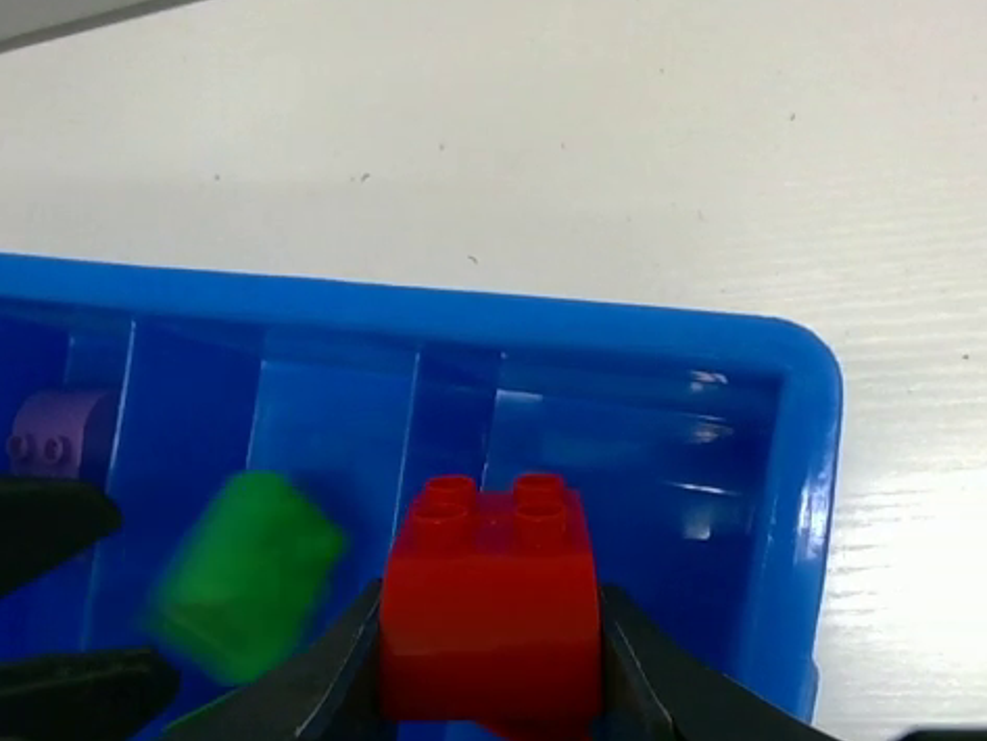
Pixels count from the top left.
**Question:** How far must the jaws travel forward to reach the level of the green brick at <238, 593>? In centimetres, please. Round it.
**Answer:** 4

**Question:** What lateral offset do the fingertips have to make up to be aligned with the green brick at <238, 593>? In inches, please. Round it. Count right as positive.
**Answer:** -3

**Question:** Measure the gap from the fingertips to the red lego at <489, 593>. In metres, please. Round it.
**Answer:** 0.03

